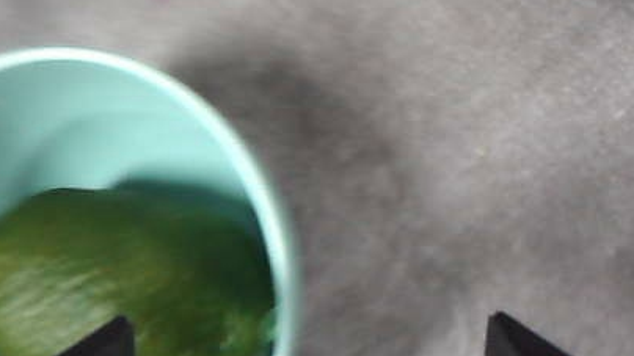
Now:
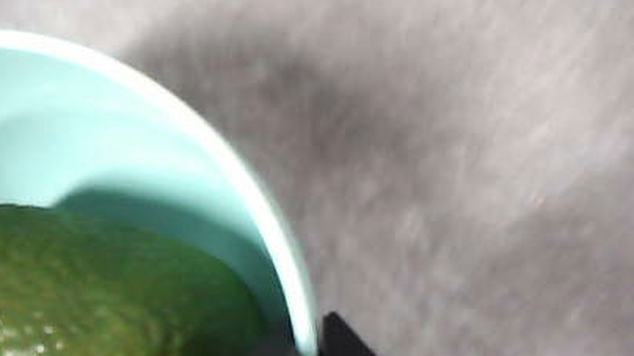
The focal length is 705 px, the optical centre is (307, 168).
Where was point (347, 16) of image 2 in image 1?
[322, 18]
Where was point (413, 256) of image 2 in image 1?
[384, 206]
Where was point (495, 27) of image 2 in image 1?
[437, 16]
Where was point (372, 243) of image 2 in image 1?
[351, 198]
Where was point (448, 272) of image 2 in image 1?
[413, 216]
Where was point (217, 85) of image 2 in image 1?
[224, 80]
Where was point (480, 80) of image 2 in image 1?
[429, 59]
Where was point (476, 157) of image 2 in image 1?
[429, 121]
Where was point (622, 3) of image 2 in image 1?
out of view
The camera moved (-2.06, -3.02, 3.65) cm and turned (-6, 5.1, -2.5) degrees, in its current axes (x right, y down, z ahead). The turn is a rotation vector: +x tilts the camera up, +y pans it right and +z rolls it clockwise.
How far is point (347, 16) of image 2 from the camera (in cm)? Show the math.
In image 1: (322, 18)
Lens distortion: small
With the camera's turn undone = (322, 18) rotated by (6, -5.1, 2.5) degrees = (267, -62)
Shift in x = 267 − 347 = -80 px
Pixels from centre = 267 − 307 = -40 px
Depth = (focal length × move right − pixels from centre × move ahead) / shift = (705 × (-2.06) − (-40) × 3.65) / (-80) = (-1452.3 − (-146)) / (-80) = -1306.3 / (-80) = 16.3 cm
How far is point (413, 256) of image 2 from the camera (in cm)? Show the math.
In image 1: (384, 206)
Lens distortion: small
With the camera's turn undone = (384, 206) rotated by (6, -5.1, 2.5) degrees = (321, 134)
Shift in y = 134 − 256 = -122 px
Pixels from centre = 134 − 168 = -34 px
Depth = (focal length × move down − pixels from centre × move ahead) / shift = (705 × (-3.02) − (-34) × 3.65) / (-122) = (-2129.1 − (-124.1)) / (-122) = -2005 / (-122) = 16.4 cm
